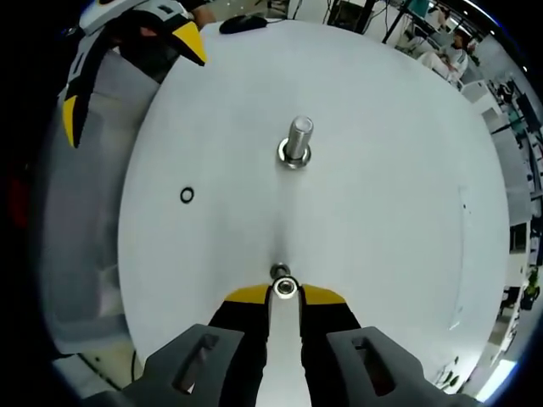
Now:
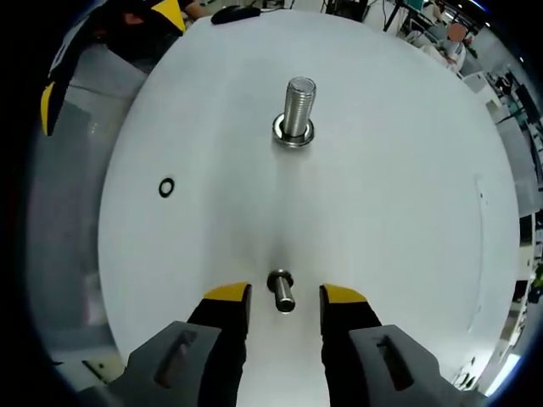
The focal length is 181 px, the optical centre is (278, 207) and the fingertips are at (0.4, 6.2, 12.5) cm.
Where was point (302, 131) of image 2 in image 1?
[301, 154]
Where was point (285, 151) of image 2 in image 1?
[286, 169]
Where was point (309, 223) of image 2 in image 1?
[304, 231]
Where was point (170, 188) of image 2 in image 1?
[191, 196]
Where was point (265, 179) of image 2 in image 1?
[270, 192]
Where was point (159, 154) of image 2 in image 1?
[177, 165]
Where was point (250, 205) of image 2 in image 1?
[257, 214]
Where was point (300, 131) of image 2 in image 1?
[299, 155]
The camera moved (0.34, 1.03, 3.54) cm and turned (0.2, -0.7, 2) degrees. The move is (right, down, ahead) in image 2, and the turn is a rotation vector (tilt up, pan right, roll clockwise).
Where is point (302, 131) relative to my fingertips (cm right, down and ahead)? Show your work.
Match in image 1: (301, 154)
Lens distortion: too large to triangulate
Depth by eye ≈ 13.2 cm
Right of the camera ≈ 1.9 cm
Down from the camera ≈ -6.0 cm
Offset = (right, down, depth) − fingertips = (1.9, -6.0, 13.2) − (0.4, 6.2, 12.5) = (1.5, -12.2, 0.7) cm
Between the fingers? no
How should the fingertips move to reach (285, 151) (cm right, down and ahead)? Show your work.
Match in image 1: (286, 169)
Lens distortion: too large to triangulate
Depth by eye ≈ 15.3 cm
Right of the camera ≈ 0.7 cm
Down from the camera ≈ -4.9 cm
Offset = (right, down, depth) − fingertips = (0.7, -4.9, 15.3) − (0.4, 6.2, 12.5) = (0.3, -11.1, 2.8) cm
Between the fingers? no
